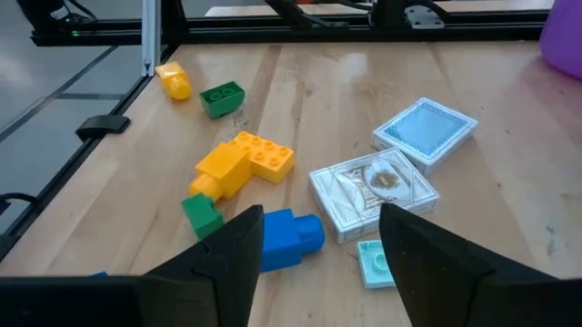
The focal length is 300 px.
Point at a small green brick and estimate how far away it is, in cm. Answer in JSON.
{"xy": [205, 217], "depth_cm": 22.1}
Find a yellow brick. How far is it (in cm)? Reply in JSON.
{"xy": [271, 157], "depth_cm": 27.6}
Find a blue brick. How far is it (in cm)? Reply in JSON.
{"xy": [294, 239], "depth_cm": 20.5}
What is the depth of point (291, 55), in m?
0.459
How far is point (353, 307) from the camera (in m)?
0.199
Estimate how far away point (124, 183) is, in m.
0.291
